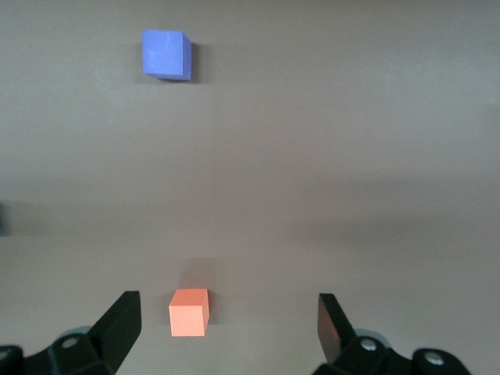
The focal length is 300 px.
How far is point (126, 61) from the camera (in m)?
0.502
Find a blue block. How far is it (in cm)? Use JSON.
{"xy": [166, 47], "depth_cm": 44.2}
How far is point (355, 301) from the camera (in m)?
0.600
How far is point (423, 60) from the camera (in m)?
0.500
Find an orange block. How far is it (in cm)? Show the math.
Pixel: (188, 308)
Edges: (189, 289), (189, 336)
Apparent span = 336 − 289 = 47 px
True span ≈ 8.3 cm
Depth = focal length × true span / apparent span = 300 × 8.3 / 47 = 53.0 cm
